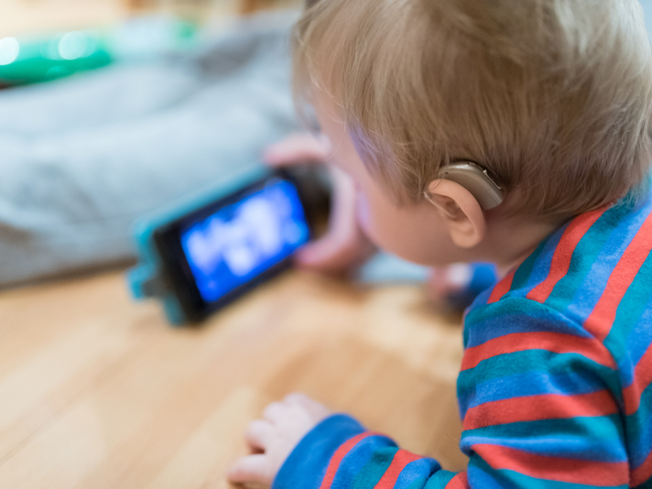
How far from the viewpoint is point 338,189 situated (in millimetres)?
689

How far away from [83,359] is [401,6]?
0.46 metres

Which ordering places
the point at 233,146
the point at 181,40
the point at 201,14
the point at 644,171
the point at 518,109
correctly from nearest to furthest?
the point at 518,109 < the point at 644,171 < the point at 233,146 < the point at 181,40 < the point at 201,14

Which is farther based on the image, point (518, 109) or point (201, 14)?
point (201, 14)

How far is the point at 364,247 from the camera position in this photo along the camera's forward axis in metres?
0.67

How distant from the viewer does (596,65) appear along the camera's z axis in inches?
11.8

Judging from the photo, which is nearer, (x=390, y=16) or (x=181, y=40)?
(x=390, y=16)

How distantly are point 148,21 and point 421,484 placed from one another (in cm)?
123

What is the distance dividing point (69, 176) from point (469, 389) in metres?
0.54

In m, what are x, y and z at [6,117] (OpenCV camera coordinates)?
(-0.45, -0.18, 0.74)

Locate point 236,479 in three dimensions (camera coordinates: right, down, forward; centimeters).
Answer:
(-7, 19, 43)

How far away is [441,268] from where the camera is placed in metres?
0.62

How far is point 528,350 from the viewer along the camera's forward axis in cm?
33

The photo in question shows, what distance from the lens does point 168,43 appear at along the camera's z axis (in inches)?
43.5

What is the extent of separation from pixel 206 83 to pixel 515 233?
70 centimetres

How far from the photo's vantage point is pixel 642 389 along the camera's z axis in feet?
1.08

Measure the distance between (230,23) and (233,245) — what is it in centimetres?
121

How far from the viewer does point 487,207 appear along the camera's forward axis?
36cm

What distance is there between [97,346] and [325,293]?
0.27 m

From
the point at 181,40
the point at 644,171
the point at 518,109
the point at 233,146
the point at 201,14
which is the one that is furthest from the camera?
the point at 201,14

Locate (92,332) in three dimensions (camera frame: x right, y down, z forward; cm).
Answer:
(-26, 10, 58)

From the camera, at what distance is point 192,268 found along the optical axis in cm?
58

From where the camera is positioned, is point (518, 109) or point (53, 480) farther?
point (53, 480)
